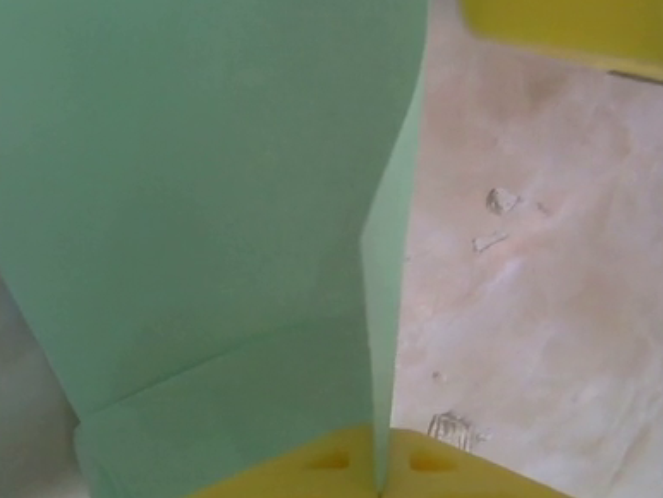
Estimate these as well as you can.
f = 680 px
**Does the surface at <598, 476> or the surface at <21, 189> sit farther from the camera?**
the surface at <598, 476>

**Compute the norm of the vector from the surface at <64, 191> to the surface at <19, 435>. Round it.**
about 4 cm

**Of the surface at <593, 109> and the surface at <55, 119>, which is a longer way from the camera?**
the surface at <593, 109>

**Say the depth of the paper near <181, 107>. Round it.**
about 12 cm

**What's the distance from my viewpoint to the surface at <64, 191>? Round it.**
about 11 cm

